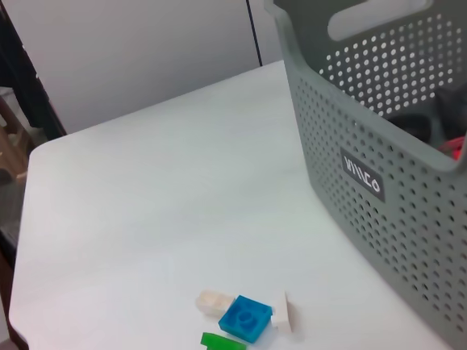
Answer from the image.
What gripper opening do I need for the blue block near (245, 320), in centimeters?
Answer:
Approximately 3.3 cm
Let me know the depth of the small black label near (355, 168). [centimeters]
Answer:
Approximately 34.7 cm
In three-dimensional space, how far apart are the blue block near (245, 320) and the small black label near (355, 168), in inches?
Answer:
Approximately 5.6 in
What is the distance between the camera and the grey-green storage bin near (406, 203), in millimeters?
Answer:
Approximately 294 mm
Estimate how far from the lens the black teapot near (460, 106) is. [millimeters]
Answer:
Approximately 482 mm
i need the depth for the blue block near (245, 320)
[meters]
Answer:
Approximately 0.381 m
